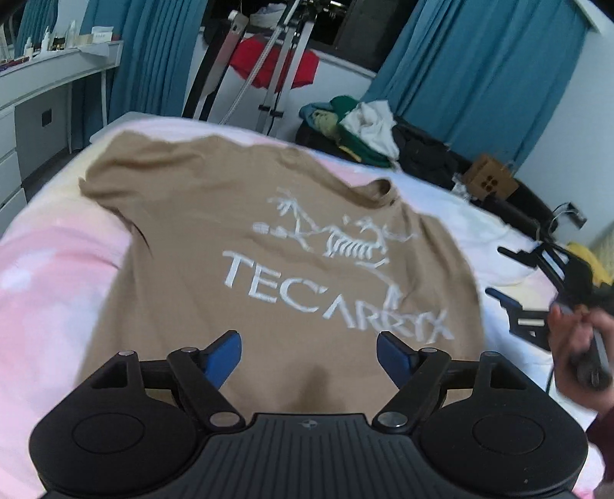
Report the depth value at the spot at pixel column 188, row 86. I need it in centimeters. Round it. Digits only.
135
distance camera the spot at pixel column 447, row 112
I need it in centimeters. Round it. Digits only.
145
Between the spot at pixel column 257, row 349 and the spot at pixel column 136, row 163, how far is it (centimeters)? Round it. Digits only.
30
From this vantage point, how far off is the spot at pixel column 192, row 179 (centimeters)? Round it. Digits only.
36
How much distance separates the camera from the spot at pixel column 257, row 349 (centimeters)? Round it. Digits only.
24
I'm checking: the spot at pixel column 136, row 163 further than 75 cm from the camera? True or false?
False.
